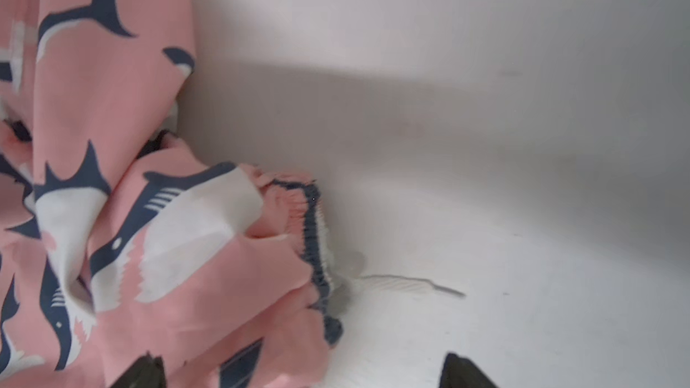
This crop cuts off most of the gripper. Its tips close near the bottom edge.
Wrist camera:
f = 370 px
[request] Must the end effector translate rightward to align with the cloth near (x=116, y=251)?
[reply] no
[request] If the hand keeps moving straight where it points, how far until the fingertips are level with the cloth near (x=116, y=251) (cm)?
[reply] about 6.0 cm
